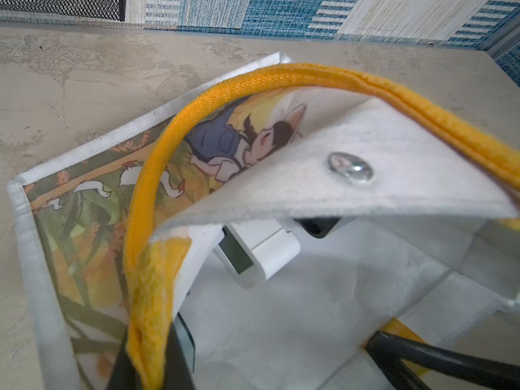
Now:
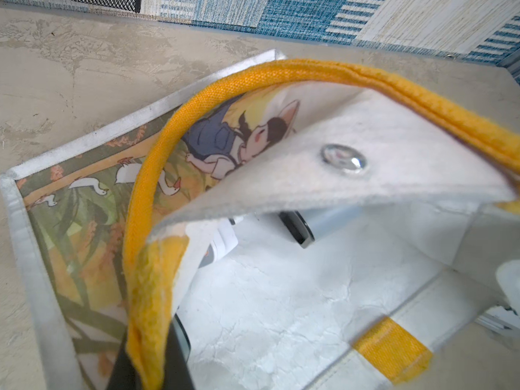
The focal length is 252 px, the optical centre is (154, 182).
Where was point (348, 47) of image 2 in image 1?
[331, 41]
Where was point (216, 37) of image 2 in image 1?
[201, 40]
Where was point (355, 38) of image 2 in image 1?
[337, 32]
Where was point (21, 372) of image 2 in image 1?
[24, 385]
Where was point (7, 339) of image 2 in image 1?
[8, 353]
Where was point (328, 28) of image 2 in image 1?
[310, 24]
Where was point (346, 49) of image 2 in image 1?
[330, 43]
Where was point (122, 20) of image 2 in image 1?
[108, 30]
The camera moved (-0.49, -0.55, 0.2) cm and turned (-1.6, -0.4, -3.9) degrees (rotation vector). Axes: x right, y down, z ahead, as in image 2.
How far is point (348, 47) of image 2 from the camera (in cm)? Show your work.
Same point in image 1: (331, 41)
Lens distortion: small, but non-square pixels can throw off triangulation
Estimated depth ≈ 51.3 cm
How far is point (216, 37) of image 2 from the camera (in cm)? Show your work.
Same point in image 1: (201, 40)
Lens distortion: small, but non-square pixels can throw off triangulation
Estimated depth ≈ 46.6 cm
